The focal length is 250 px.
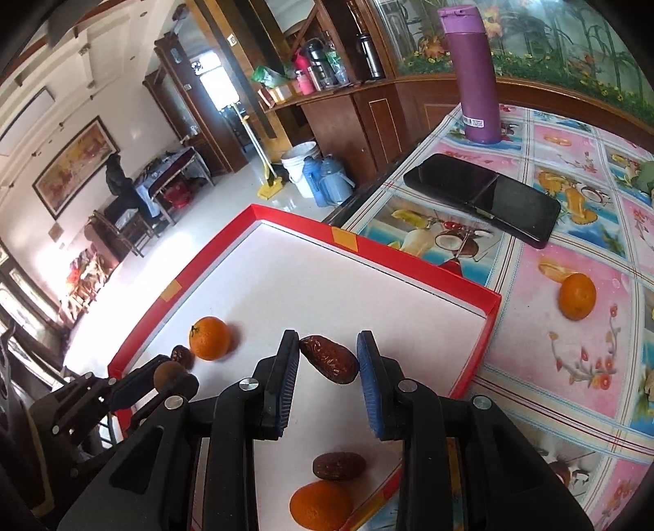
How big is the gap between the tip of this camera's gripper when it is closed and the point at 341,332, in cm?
4.1

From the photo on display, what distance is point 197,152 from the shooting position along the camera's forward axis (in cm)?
318.5

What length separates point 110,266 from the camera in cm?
286.9

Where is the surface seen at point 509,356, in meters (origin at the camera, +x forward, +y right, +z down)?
(0.121, 0.117, 0.053)

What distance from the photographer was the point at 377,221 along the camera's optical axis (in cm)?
23.7

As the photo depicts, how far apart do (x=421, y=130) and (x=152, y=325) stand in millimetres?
1414

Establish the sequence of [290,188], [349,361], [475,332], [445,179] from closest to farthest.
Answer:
[349,361], [475,332], [445,179], [290,188]

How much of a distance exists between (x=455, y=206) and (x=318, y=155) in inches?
64.67

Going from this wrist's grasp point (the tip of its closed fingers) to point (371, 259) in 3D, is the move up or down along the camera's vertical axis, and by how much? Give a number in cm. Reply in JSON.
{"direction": "up", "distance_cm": 4.6}

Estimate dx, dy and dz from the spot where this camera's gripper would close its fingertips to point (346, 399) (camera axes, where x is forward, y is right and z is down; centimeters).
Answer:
(0.9, 1.2, 4.0)

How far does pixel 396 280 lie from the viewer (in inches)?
7.14

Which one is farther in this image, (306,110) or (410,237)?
(306,110)

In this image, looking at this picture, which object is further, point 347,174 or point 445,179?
point 347,174

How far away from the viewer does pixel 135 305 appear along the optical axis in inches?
78.86

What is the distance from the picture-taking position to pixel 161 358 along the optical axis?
0.451 feet

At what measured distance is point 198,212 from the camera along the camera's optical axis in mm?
2801

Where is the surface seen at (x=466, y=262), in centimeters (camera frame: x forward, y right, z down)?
(17.9, 11.3, -0.8)

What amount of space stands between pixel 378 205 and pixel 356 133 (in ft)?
4.101

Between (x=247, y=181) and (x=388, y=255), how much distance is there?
3.019 meters

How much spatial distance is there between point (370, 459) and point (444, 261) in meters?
0.156

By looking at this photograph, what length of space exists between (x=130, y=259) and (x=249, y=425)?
408.2 centimetres

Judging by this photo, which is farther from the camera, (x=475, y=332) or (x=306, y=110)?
(x=306, y=110)

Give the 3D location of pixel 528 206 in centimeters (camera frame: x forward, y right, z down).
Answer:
(17.3, 19.2, -6.3)

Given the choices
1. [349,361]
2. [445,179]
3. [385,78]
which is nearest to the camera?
[349,361]

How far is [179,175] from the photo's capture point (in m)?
3.248

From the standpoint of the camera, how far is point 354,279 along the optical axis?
0.638 feet

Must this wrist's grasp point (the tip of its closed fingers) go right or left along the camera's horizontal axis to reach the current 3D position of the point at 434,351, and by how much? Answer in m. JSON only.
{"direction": "right", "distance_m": 0.066}
